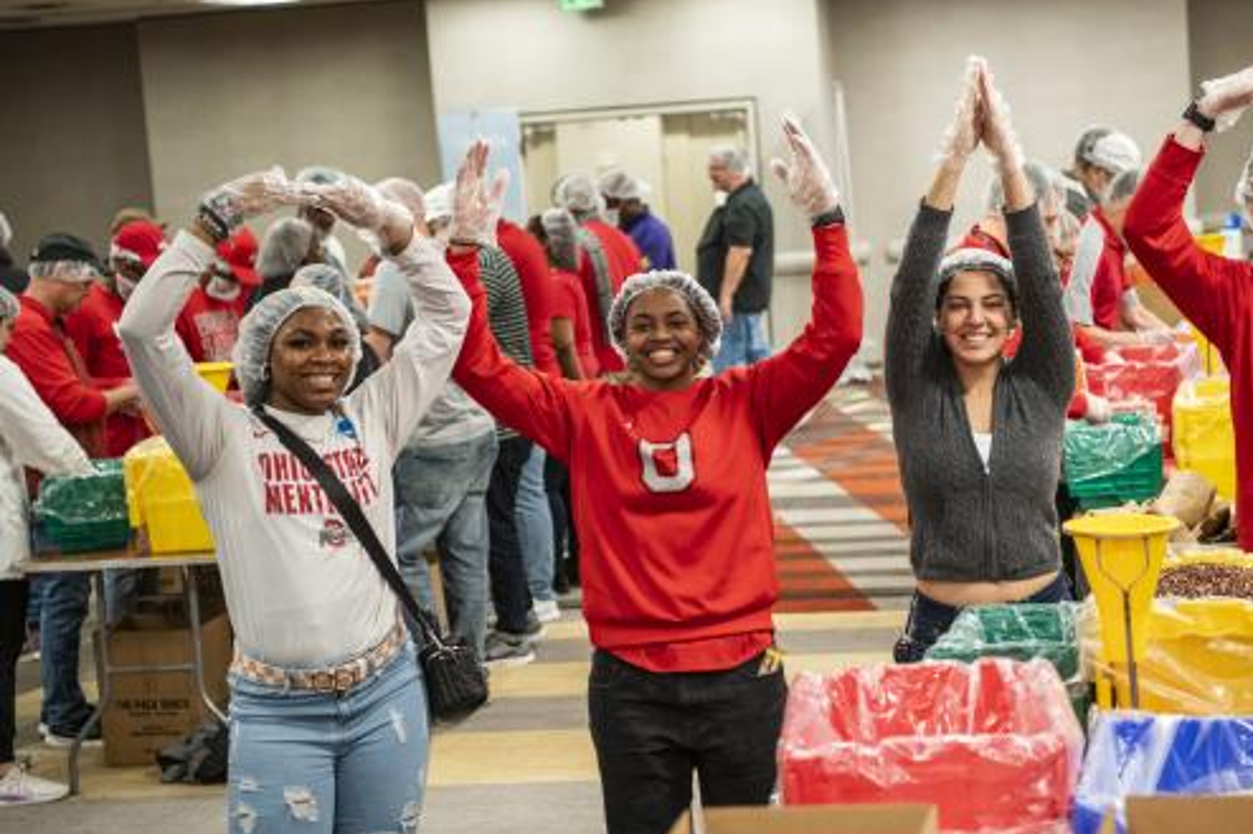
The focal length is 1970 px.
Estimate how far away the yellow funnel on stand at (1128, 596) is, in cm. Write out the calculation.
Edge pixels: (1143, 510), (1102, 704)
Real span ≈ 29.0 cm
Span in pixels = √((1143 - 1102)² + (704 - 510)²) = 198 px
Distance = focal length × real span / span in pixels = 1970 × 29.0 / 198 = 288.5 cm
